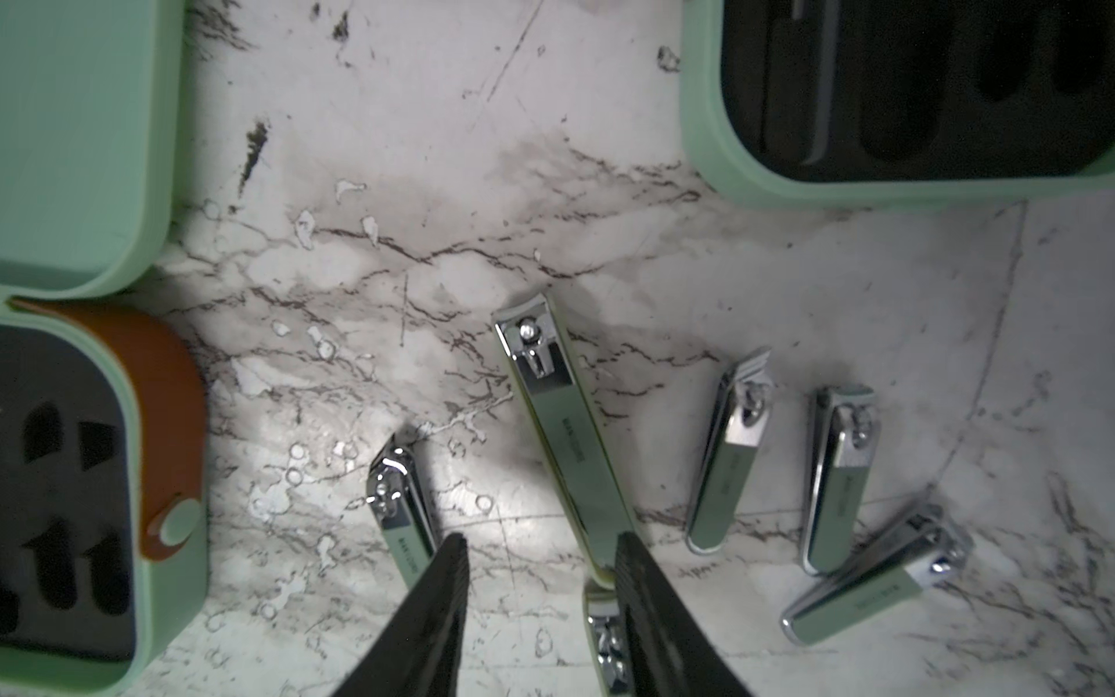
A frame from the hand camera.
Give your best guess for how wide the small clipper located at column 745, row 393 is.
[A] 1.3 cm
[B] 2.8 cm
A
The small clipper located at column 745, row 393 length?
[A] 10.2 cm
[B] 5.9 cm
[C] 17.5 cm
B
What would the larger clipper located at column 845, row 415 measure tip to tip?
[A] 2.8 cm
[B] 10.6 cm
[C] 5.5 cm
C
